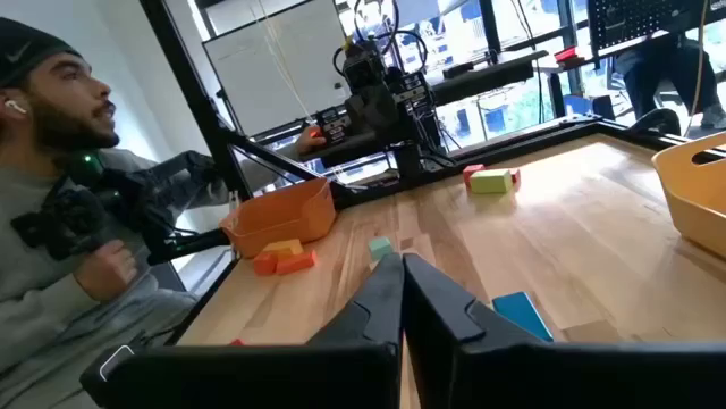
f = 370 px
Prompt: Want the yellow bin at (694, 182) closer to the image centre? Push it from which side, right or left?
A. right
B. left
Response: A

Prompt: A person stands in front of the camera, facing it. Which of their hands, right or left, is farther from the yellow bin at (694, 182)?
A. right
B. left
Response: A

